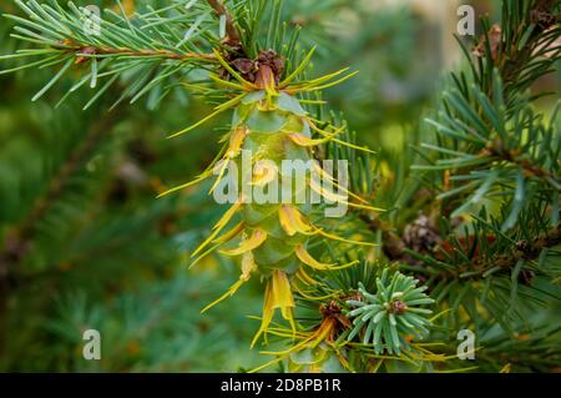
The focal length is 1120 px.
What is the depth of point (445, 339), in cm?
31.9
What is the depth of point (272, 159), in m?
0.280
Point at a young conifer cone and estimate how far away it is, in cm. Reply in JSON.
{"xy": [268, 179], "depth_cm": 27.5}
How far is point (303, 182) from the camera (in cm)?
28.1
